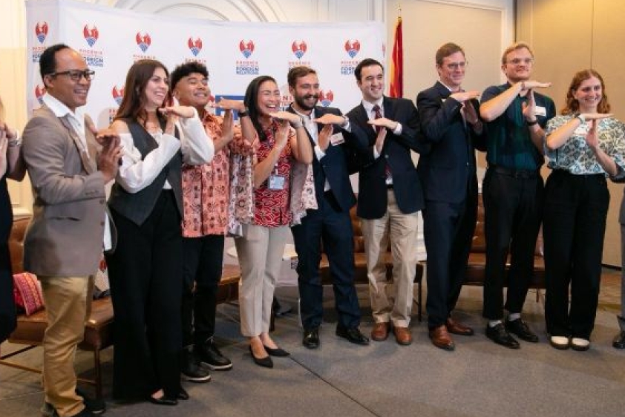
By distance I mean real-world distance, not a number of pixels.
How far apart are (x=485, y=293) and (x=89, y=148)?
103 inches

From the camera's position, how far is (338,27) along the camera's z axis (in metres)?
5.64

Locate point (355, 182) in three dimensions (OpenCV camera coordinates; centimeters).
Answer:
(44, -26, 615)

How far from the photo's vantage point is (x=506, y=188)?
3.78 m

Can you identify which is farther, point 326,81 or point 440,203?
point 326,81

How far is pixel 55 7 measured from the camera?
439 cm

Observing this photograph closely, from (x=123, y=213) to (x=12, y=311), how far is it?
622mm

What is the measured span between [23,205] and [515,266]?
391 cm

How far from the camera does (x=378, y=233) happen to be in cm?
387

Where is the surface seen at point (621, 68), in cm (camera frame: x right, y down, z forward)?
(324, -147, 645)

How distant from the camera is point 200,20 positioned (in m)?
5.19

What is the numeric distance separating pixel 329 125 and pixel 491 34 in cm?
466

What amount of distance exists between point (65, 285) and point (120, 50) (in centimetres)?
291

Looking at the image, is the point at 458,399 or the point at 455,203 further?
the point at 455,203

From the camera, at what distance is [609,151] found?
3.69 meters

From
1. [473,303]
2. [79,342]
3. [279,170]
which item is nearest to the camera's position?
[79,342]

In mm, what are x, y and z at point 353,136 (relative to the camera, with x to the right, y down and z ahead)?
(245, -433, 3611)

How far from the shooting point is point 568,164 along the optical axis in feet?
12.1

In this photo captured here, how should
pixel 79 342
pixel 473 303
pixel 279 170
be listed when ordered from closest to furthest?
pixel 79 342 → pixel 279 170 → pixel 473 303

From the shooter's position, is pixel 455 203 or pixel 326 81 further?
pixel 326 81

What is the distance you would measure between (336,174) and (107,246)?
1529 millimetres

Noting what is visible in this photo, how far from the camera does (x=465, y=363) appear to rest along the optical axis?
3.56 m

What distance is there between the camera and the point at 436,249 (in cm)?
382
